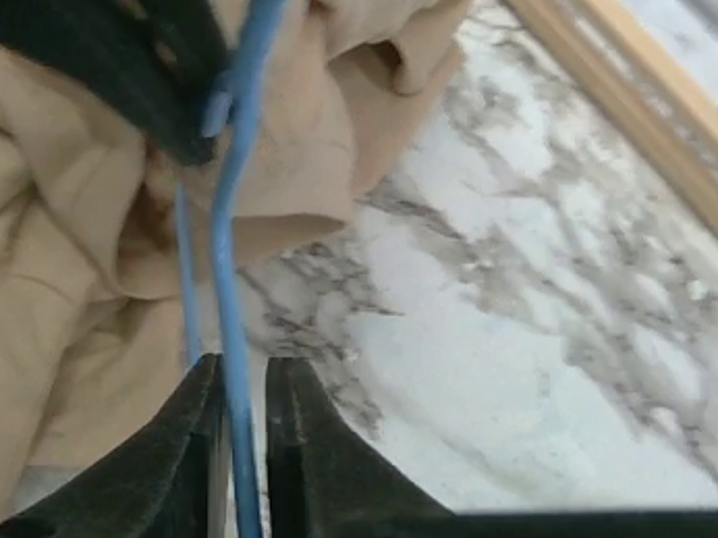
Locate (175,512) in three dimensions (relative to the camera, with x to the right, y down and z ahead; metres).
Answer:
(-0.019, 0.025, 0.081)

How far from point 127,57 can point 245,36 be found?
0.059 feet

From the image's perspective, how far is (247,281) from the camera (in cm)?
35.7

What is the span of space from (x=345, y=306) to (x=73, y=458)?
13.3cm

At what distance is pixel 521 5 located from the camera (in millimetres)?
460

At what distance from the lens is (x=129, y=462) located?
0.09 m

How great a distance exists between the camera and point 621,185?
43.3 cm

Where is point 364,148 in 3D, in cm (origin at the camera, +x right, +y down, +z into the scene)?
(0.2, -5.5, 37.5)

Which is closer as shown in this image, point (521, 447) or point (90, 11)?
point (90, 11)

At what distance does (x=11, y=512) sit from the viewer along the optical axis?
0.29 m

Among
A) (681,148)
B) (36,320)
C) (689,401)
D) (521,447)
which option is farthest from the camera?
(681,148)

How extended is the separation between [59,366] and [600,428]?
23.3cm

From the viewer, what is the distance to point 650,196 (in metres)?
0.43

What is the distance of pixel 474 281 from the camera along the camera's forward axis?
1.267ft

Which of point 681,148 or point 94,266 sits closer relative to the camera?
point 94,266

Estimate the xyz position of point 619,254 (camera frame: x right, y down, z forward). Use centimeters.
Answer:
(12.7, -0.7, 41.4)

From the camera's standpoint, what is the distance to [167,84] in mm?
127

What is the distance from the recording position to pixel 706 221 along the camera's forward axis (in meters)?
0.43

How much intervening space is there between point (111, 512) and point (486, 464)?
0.29 meters

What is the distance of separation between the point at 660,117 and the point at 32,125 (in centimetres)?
30.5

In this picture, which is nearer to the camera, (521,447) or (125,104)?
(125,104)

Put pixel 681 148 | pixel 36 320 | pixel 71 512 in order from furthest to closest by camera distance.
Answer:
pixel 681 148 → pixel 36 320 → pixel 71 512

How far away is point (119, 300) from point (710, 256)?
0.29 meters
